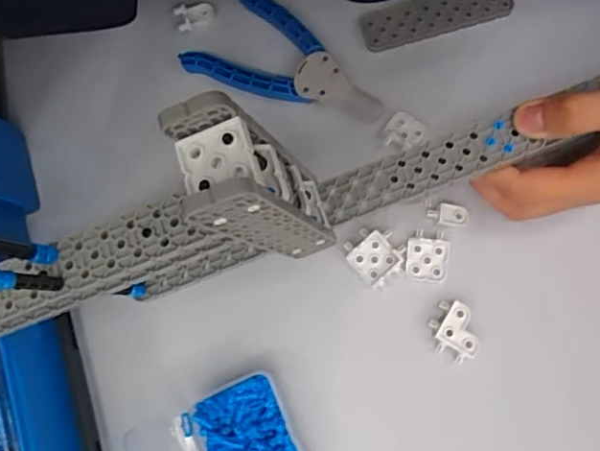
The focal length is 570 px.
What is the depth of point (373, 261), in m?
0.340
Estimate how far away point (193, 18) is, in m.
0.372
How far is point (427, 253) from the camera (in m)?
0.342
